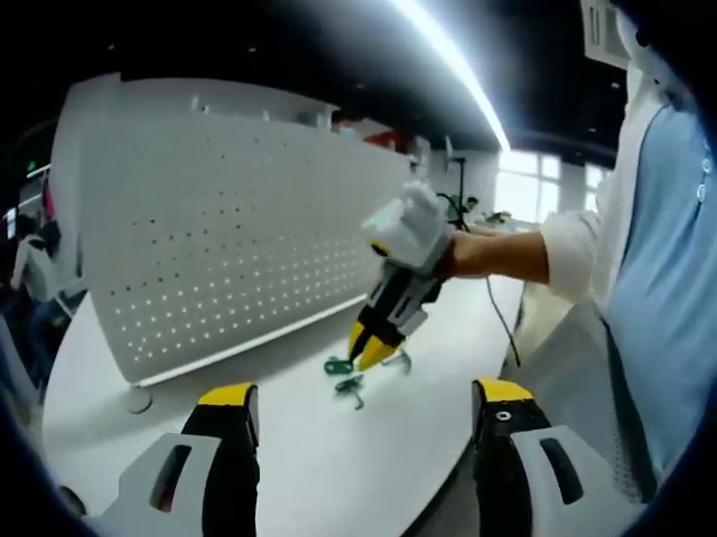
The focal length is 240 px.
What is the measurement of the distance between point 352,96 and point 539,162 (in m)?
3.91

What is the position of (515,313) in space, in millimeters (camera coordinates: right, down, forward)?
(393, 104, 512)

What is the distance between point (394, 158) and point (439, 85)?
306.1 cm

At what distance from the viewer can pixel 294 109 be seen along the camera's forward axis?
2655mm

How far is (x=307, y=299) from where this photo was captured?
447mm

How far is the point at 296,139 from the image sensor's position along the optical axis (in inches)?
13.24

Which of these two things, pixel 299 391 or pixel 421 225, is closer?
pixel 421 225

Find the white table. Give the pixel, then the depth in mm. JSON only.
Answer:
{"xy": [314, 470], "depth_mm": 174}

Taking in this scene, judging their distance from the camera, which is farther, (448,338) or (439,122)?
(439,122)

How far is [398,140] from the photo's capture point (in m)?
4.33

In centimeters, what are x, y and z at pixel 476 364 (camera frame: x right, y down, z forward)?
(19.1, 15.2, 34.4)

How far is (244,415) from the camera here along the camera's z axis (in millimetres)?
73

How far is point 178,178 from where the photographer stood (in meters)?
0.22

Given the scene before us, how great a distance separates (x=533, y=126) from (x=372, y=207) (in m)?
4.60

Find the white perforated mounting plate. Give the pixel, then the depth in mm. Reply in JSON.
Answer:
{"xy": [247, 246], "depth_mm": 326}

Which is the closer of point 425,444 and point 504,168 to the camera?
point 425,444

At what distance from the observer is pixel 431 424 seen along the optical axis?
23.6 centimetres

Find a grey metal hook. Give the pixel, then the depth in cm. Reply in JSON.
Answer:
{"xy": [401, 358], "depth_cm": 36.2}

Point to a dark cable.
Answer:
(504, 324)

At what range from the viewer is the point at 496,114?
2.84 meters

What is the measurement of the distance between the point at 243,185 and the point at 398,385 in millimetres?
360
